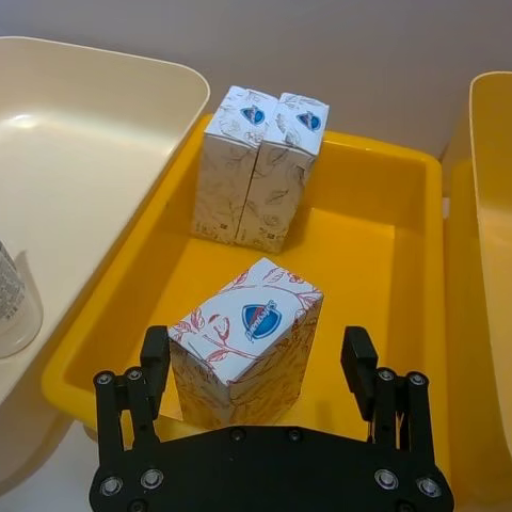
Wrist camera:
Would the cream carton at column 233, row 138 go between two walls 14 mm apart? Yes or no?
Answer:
no
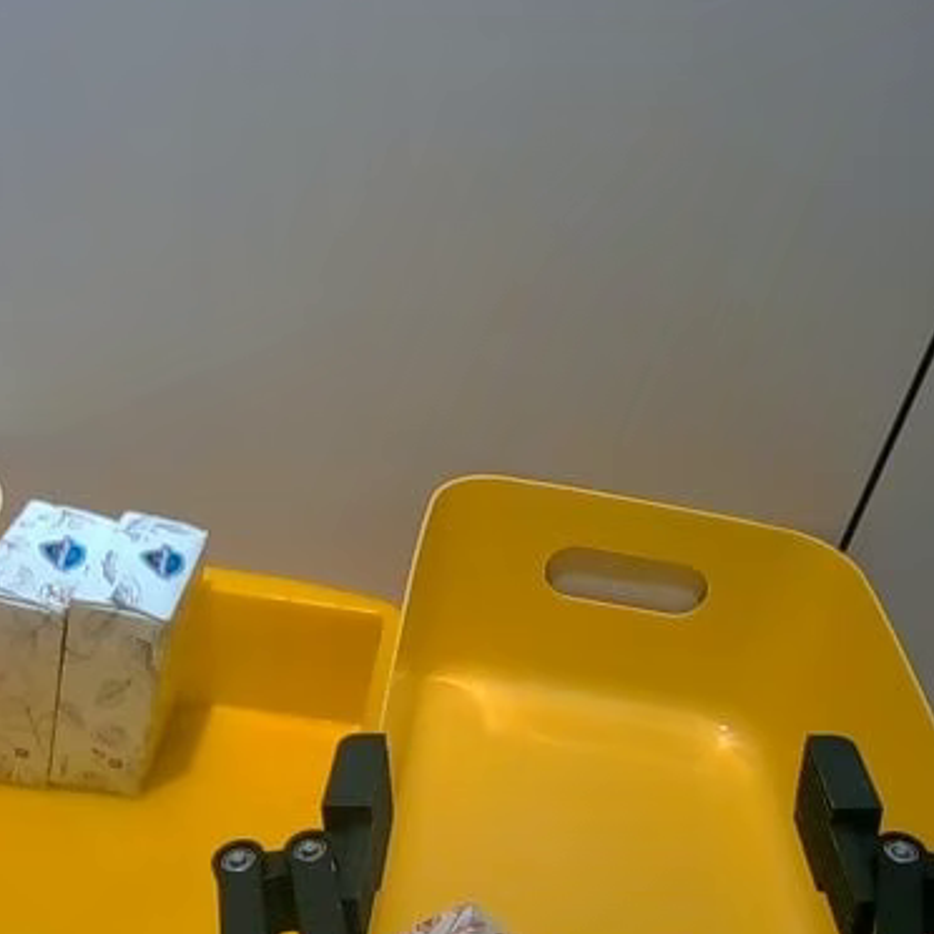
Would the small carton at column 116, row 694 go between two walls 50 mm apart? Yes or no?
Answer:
yes
